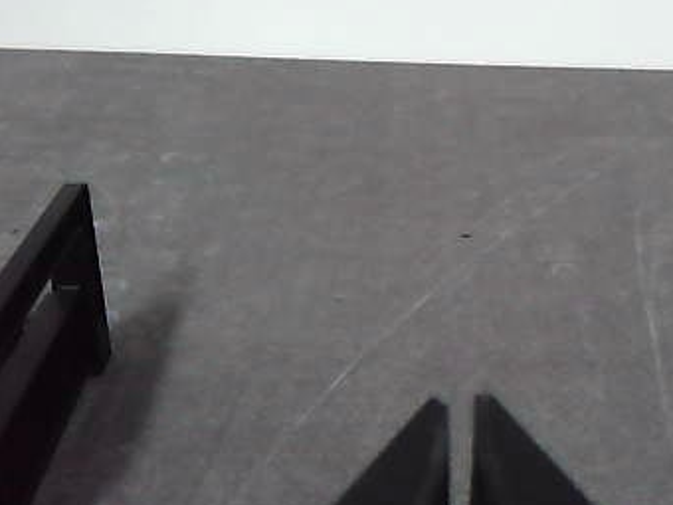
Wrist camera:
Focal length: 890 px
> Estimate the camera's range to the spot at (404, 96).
approximately 25.9 in
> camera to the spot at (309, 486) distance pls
approximately 12.4 in
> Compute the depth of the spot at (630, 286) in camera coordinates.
approximately 16.7 in
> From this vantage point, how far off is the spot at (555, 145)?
approximately 22.8 in
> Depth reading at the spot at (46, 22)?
approximately 29.1 in
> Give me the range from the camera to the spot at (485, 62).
approximately 28.7 in
